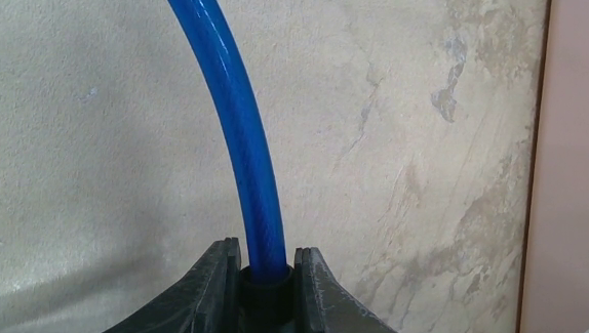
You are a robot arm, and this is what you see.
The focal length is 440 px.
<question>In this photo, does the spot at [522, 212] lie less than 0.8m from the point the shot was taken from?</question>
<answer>Yes.</answer>
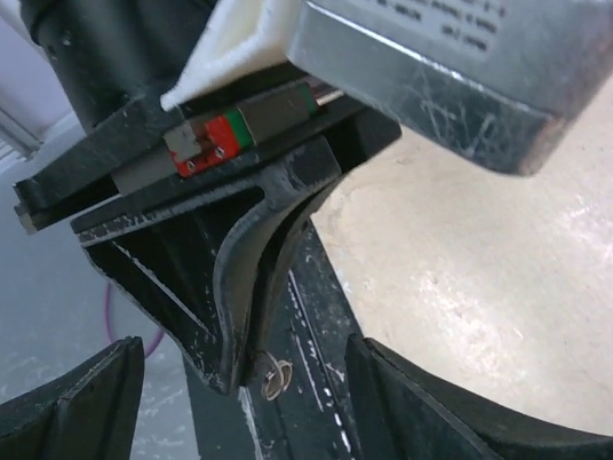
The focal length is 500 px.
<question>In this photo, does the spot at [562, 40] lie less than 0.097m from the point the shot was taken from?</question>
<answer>Yes.</answer>
